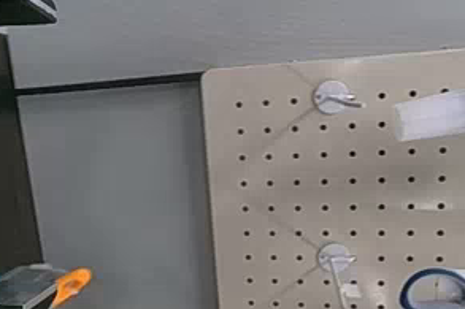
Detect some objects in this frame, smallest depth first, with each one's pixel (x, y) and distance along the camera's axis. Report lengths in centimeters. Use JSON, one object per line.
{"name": "orange plastic object", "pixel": [69, 286], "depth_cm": 27.7}
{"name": "white pegboard hook", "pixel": [334, 97], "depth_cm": 34.7}

